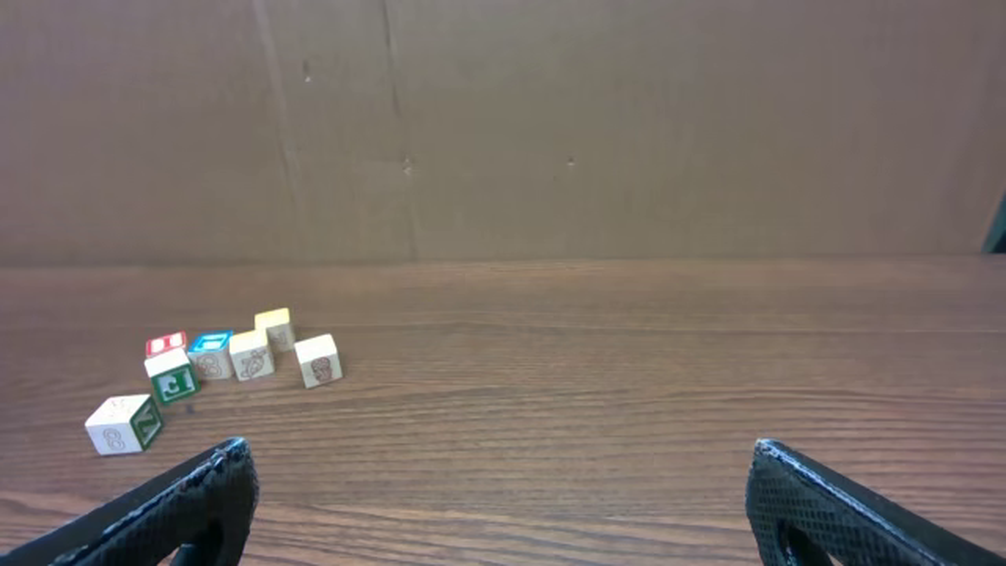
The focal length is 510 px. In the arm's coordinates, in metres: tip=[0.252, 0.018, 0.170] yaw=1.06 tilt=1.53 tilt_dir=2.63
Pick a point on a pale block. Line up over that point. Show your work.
Pale block: pixel (249, 343)
Where the gripper would land: below the image
Error right in the image ≈ -0.226 m
Error up in the image ≈ 0.294 m
Image right, in the arm's axes = (cos(yaw), sin(yaw)) = (cos(1.06), sin(1.06)) = (0.489, 0.872)
Image up, in the arm's axes = (-sin(yaw), cos(yaw)) = (-0.872, 0.489)
Move = error right × image right + error up × image up = -0.226 × (0.489, 0.872) + 0.294 × (-0.872, 0.489) = (-0.367, -0.053) m
Target = tip + move = (0.252, 0.018) + (-0.367, -0.053) = (-0.115, -0.035) m
Distance to move = √((-0.367)² + (-0.053)²) = 0.371 m
Lined up before moving (within 0.02 m)? 0.371 ≥ 0.02, so no
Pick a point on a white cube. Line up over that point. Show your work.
White cube: pixel (123, 425)
Where the gripper would land: below the image
Error right in the image ≈ -0.274 m
Error up in the image ≈ 0.199 m
Image right, in the arm's axes = (cos(yaw), sin(yaw)) = (cos(1.06), sin(1.06)) = (0.489, 0.872)
Image up, in the arm's axes = (-sin(yaw), cos(yaw)) = (-0.872, 0.489)
Move = error right × image right + error up × image up = -0.274 × (0.489, 0.872) + 0.199 × (-0.872, 0.489) = (-0.308, -0.142) m
Target = tip + move = (0.252, 0.018) + (-0.308, -0.142) = (-0.056, -0.124) m
Distance to move = √((-0.308)² + (-0.142)²) = 0.339 m
Lined up before moving (within 0.02 m)? 0.339 ≥ 0.02, so no
